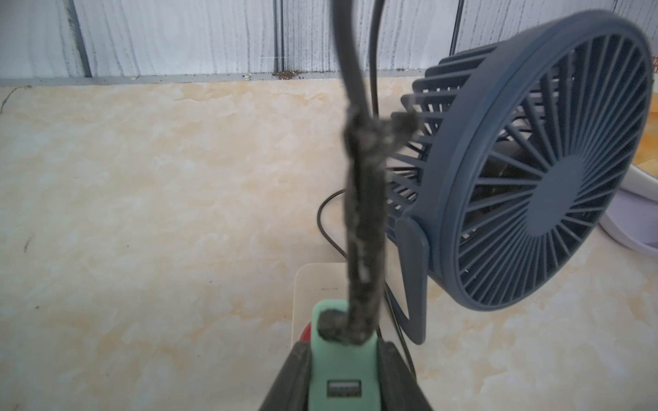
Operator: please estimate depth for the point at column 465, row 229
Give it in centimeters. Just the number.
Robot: 8.7
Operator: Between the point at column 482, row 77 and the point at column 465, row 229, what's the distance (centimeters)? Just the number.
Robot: 5.1
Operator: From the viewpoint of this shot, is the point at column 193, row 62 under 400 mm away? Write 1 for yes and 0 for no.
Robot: 1
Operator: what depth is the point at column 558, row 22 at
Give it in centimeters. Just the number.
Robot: 7.7
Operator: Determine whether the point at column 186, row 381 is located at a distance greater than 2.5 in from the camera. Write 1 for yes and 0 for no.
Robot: 1
